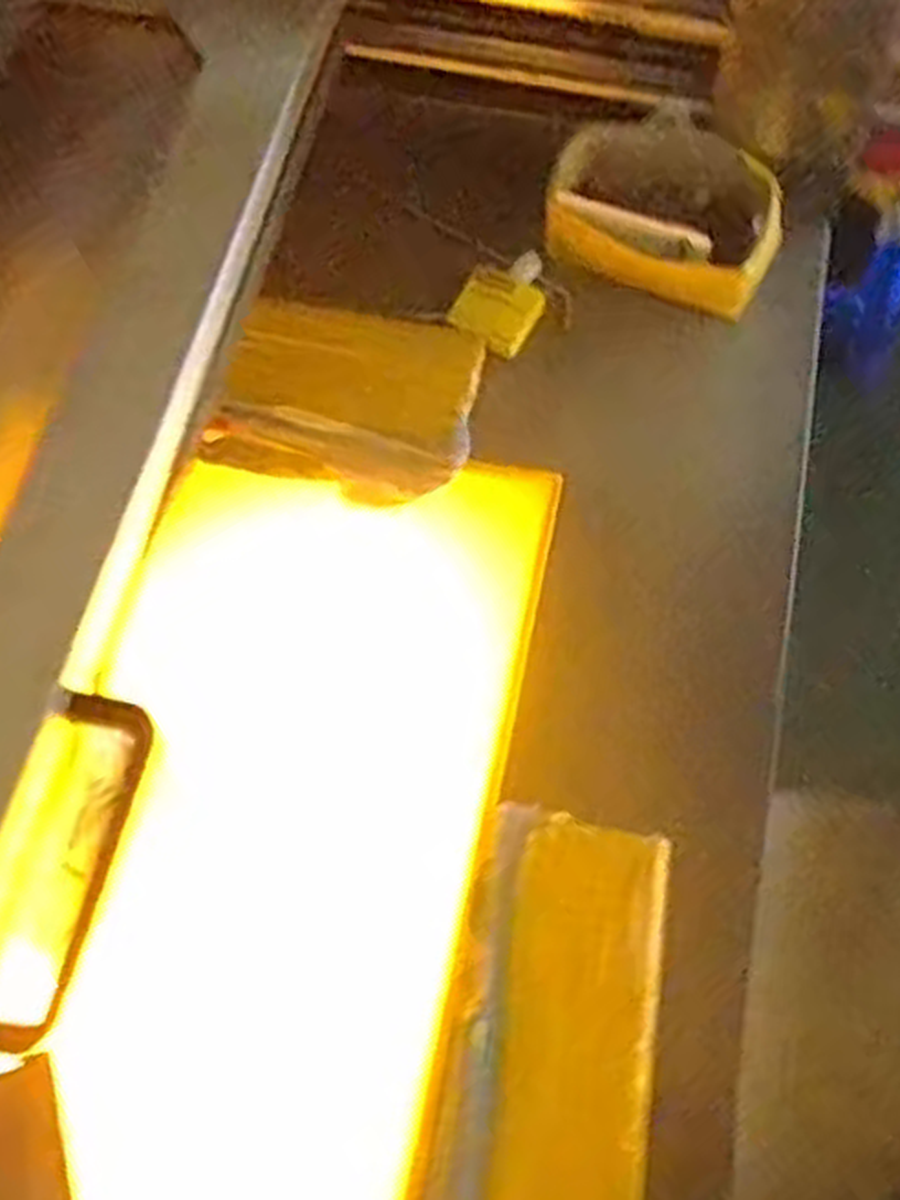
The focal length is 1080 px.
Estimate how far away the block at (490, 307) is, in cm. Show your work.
Opposite edges: (461, 288), (533, 332)
Real size ≈ 7.5 cm
Size in pixels = √((533 - 461)² + (332 - 288)²) = 84 px
Depth = focal length · real size / size in pixels = 1080 · 7.5 / 84 = 96.4 cm
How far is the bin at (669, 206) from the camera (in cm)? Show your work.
Opposite edges: (556, 159), (780, 246)
Real size ≈ 21.3 cm
Size in pixels = √((780 - 556)² + (246 - 159)²) = 240 px
Depth = focal length · real size / size in pixels = 1080 · 21.3 / 240 = 95.8 cm
